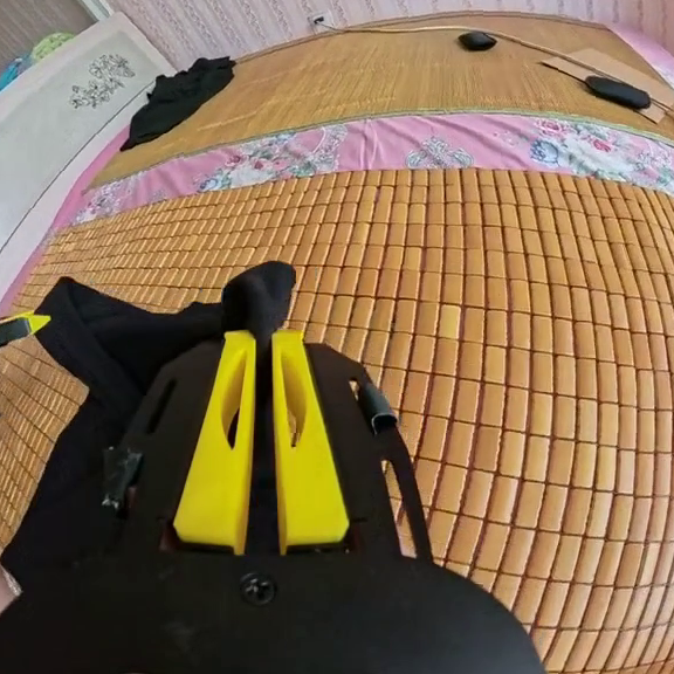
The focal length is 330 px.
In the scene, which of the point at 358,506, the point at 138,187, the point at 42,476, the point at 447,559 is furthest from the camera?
the point at 138,187

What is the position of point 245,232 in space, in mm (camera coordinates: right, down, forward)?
(-137, -162, 477)

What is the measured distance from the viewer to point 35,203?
0.760m

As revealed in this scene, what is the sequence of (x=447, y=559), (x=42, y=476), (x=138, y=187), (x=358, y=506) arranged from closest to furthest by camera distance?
1. (x=358, y=506)
2. (x=447, y=559)
3. (x=42, y=476)
4. (x=138, y=187)

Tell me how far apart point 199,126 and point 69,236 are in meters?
0.506

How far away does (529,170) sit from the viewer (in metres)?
0.399

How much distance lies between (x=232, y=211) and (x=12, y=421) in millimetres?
612

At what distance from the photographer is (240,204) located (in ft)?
1.701

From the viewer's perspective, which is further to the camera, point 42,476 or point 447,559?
point 42,476

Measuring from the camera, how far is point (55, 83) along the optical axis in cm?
69.6

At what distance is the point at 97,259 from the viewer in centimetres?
58.7

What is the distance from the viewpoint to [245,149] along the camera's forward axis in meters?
0.617

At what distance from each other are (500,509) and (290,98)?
2.893 feet

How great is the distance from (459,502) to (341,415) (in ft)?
0.741

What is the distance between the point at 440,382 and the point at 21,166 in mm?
1369

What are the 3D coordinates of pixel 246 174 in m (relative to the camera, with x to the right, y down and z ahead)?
(-0.161, -0.308, 0.561)

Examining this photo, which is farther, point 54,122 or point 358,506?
point 54,122

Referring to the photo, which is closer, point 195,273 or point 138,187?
point 195,273

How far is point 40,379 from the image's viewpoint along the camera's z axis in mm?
455

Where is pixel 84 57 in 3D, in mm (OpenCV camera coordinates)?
(-937, -1157, 760)

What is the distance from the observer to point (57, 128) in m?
0.764

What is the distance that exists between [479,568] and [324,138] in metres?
0.649

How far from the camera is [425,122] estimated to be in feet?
1.645
